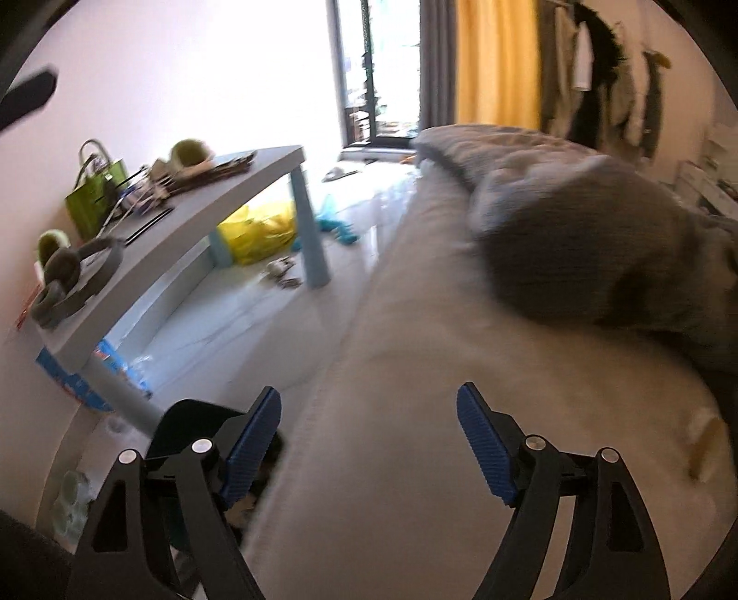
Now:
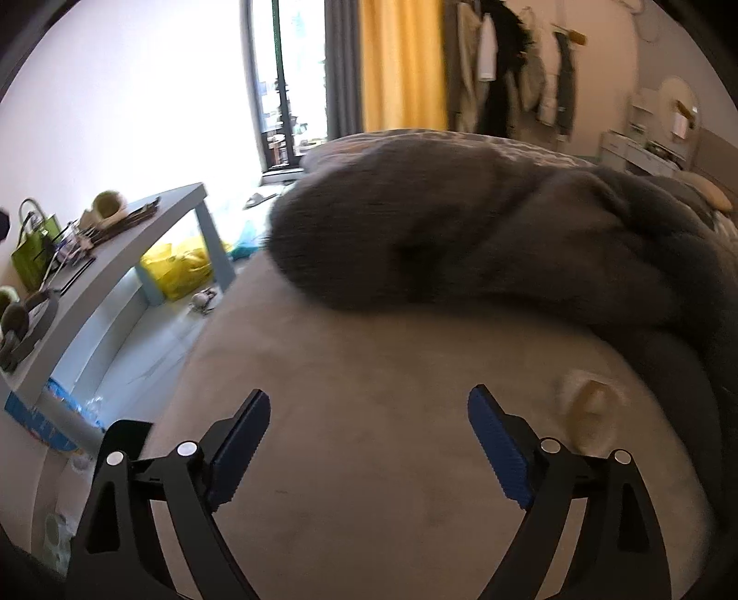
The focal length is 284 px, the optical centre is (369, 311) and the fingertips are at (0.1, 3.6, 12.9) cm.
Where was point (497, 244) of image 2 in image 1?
[689, 290]
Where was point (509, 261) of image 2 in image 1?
[695, 308]
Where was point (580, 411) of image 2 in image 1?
[706, 443]
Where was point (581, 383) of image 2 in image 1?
[707, 420]
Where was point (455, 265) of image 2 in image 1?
[659, 302]
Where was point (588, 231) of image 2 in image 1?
[729, 289]
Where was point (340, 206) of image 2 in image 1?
[596, 221]
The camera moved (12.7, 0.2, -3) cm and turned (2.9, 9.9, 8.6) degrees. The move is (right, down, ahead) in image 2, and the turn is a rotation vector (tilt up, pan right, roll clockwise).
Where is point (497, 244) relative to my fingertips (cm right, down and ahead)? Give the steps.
Same point in image 1: (689, 290)
Lens distortion: too large to triangulate
Estimated depth ~ 17.9 cm
Right of the camera ~ 8.9 cm
Down from the camera ~ -4.7 cm
From the fingertips = (right, down, depth) - fingertips = (8.9, -4.7, 17.9) - (0.1, 3.6, 12.9) = (8.8, -8.3, 5.0) cm
Is that point where the fingertips would close? no
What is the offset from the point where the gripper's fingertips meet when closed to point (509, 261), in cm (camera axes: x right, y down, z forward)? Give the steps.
Same point in image 1: (695, 308)
Lens distortion: too large to triangulate
Estimated depth ~ 17.7 cm
Right of the camera ~ 9.7 cm
Down from the camera ~ -3.5 cm
From the fingertips = (right, down, depth) - fingertips = (9.7, -3.5, 17.7) - (0.1, 3.6, 12.9) = (9.6, -7.1, 4.8) cm
Is that point where the fingertips would close? no
